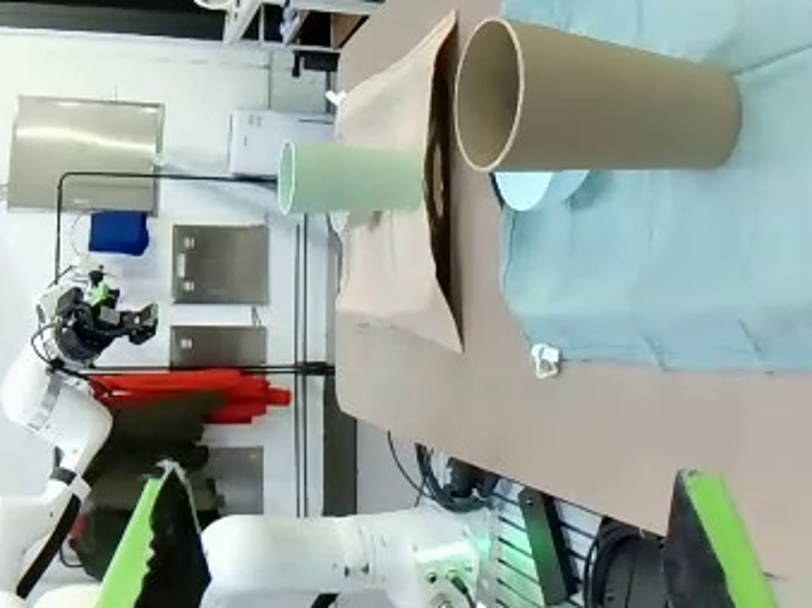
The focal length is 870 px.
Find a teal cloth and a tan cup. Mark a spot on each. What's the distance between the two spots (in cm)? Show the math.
Teal cloth: pixel (726, 269), depth ≈ 48.7 cm
Tan cup: pixel (549, 101), depth ≈ 43.2 cm
Gap across the image ≈ 14.3 cm
Depth gap = 48.7 - 43.2 = 5.5 cm
Total distance = √(gap across the image² + depth gap²) = √(14.3² + 5.5²) = 15.3 cm
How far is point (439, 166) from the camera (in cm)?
93.7
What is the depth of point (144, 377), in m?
4.011
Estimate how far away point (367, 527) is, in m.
1.159
